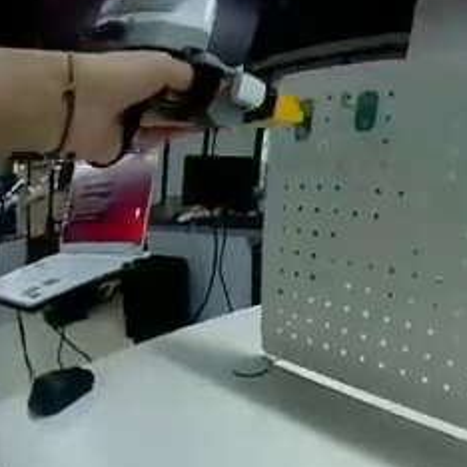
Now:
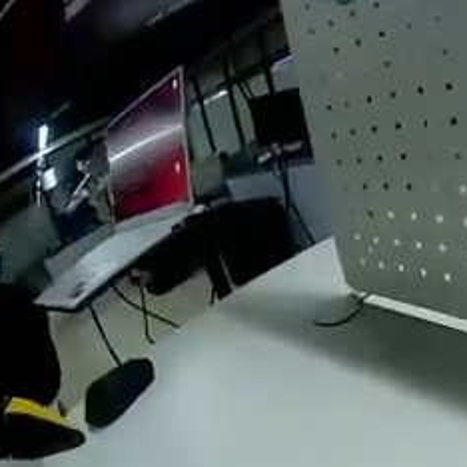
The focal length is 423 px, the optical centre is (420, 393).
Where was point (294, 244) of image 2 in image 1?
[192, 309]
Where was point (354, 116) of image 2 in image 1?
[302, 219]
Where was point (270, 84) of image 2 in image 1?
[206, 145]
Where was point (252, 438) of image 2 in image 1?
[185, 446]
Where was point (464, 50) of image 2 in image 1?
[395, 193]
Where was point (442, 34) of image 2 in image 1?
[384, 177]
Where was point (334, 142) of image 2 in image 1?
[281, 234]
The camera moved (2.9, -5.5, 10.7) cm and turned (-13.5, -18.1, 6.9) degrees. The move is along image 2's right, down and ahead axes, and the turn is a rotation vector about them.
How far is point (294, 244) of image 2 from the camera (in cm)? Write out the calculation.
In image 1: (192, 309)
Lens distortion: too large to triangulate
Depth by eye ≈ 237.1 cm
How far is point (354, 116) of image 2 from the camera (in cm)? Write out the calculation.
In image 1: (302, 219)
Lens distortion: too large to triangulate
Depth by eye ≈ 29.1 cm
